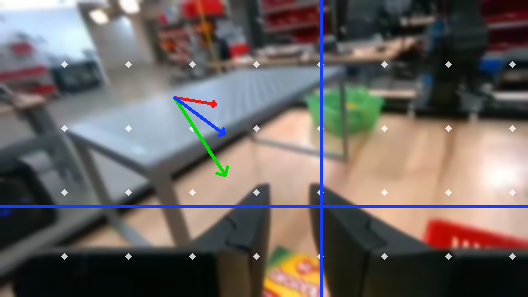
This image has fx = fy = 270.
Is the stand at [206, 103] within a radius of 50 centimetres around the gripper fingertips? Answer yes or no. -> yes
